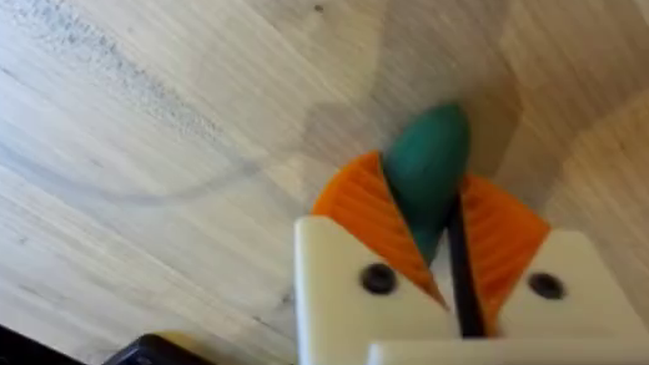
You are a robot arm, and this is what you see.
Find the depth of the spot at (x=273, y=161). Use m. Somewhere near 0.202 m.
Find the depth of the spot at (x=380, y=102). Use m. Somewhere near 0.186 m.
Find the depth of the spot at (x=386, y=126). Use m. Somewhere near 0.190 m.
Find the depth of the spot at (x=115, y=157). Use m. Somewhere near 0.203 m.
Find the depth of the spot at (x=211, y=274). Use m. Somewhere near 0.238 m.
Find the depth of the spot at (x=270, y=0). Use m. Somewhere near 0.167 m.
